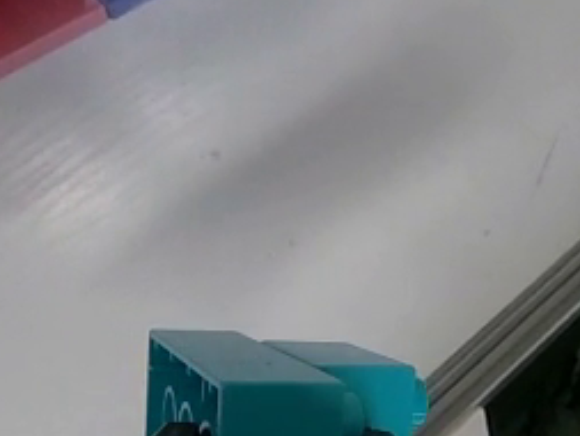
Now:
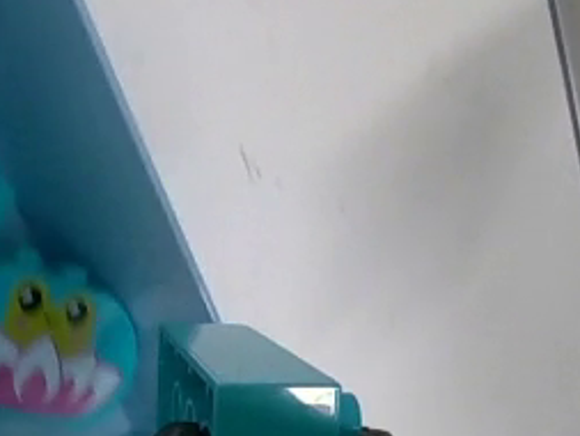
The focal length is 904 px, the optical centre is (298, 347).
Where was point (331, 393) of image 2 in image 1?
moved
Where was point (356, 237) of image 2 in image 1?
out of view
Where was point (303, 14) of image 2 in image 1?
out of view
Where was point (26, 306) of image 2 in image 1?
out of view
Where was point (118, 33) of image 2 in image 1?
out of view
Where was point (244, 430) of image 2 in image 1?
moved
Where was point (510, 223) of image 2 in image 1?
out of view
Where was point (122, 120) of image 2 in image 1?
out of view
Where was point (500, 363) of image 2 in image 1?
out of view
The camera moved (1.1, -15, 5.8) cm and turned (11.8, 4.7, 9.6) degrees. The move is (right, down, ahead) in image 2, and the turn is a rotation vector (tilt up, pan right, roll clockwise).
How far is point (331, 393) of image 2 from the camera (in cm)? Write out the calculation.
In image 1: it moved, so can't triangulate
Depth by eye ≈ 13.2 cm
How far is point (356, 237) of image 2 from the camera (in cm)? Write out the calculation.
In image 1: out of view, so can't triangulate
Depth by eye ≈ 37.8 cm
